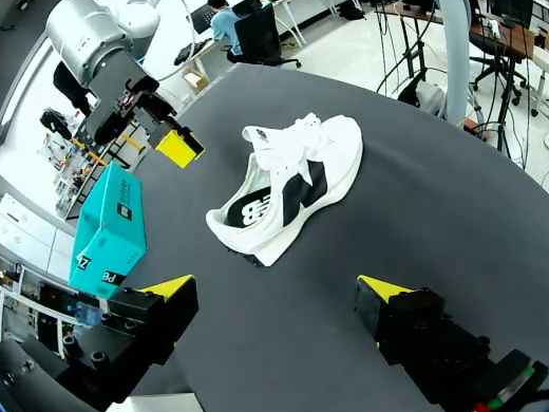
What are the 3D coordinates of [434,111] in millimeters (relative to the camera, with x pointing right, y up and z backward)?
(796, 459, -823)

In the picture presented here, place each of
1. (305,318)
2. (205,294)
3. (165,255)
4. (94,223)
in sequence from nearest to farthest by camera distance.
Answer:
1. (305,318)
2. (205,294)
3. (165,255)
4. (94,223)

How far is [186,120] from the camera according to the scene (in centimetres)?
84.3

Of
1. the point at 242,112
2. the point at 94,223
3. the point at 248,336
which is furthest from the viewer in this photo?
the point at 94,223

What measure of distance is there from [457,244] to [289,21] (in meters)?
3.832

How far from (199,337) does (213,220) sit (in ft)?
0.759

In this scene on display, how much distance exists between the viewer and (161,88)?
2541mm

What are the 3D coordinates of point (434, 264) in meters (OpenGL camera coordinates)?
(0.206, -0.079, -0.227)

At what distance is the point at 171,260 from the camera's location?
470mm

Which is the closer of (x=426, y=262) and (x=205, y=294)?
(x=426, y=262)

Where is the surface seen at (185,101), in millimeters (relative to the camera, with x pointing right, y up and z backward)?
(-1328, 1523, -2855)

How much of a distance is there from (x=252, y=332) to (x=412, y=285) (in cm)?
23.8

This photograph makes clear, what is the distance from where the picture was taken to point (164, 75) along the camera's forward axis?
7.981ft

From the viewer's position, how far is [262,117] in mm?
559

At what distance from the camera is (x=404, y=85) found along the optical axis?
73.1 cm

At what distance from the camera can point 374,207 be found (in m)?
0.307

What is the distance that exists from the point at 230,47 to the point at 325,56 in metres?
1.074

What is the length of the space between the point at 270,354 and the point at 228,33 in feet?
8.368

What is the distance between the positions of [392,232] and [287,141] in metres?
0.194

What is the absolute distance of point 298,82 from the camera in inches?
22.42

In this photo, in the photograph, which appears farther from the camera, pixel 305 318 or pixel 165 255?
pixel 165 255

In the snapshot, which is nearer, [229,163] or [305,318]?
[305,318]

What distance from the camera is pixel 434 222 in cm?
25.0
